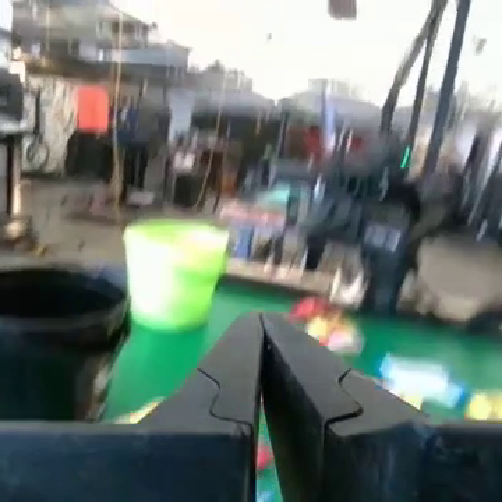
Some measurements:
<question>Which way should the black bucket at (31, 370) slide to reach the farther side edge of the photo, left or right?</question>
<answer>right</answer>
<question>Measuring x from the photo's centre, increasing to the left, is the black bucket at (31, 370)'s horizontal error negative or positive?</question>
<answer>positive</answer>
